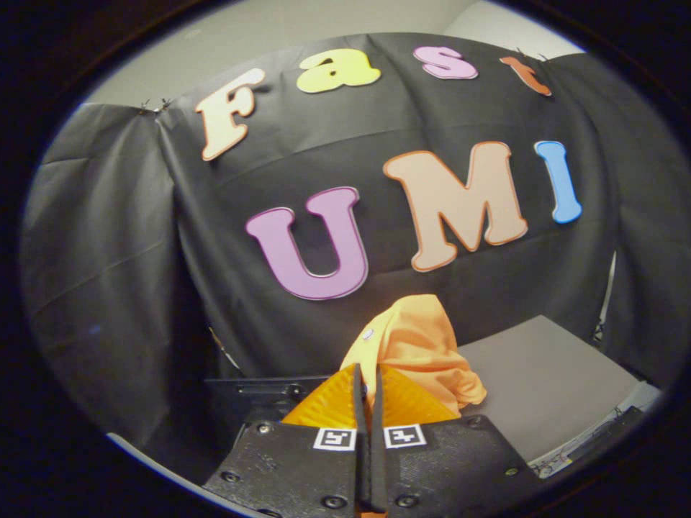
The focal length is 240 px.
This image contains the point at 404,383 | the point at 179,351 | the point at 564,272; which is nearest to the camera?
the point at 404,383

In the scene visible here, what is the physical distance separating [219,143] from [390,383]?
28.15 inches

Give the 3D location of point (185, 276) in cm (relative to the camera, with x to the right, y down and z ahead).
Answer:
(-43.1, 4.7, 52.4)

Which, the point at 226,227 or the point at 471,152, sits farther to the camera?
the point at 226,227

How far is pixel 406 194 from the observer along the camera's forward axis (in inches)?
19.05

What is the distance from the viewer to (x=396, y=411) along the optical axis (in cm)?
7.7

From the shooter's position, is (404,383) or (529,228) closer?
(404,383)

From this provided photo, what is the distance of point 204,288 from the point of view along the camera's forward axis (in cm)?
55.0

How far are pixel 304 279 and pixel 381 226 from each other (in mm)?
247

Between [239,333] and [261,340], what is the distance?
0.085 meters

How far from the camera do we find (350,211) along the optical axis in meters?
0.509

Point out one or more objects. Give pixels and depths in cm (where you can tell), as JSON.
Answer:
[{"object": "pale plain wall", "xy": [178, 50]}, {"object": "dark panel", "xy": [257, 396], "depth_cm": 38.7}]

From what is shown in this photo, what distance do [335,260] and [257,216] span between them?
9.36 inches

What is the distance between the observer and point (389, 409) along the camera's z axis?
79 mm

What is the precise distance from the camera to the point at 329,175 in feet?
1.652

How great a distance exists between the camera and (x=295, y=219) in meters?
0.549

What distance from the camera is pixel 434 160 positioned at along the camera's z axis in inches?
18.06

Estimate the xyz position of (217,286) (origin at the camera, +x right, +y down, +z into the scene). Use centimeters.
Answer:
(-36.0, 8.4, 59.0)
